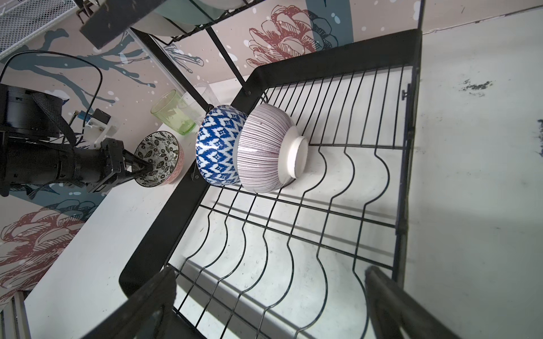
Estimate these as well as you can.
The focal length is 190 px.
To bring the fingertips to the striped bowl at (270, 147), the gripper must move 0.1 inches to the right, 0.4 inches up and 5.3 inches forward.
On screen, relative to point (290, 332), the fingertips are higher.
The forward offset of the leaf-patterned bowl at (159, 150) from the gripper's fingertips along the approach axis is 13.5 inches.
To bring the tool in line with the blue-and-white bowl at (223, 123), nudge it left.
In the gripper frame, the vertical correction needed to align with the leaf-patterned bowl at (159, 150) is 3.0 inches down.
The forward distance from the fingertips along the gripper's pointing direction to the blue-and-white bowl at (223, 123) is 7.3 inches.
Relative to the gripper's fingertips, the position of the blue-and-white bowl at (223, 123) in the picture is higher.
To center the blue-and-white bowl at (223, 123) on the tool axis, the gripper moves 2.3 inches to the left and 0.9 inches up.
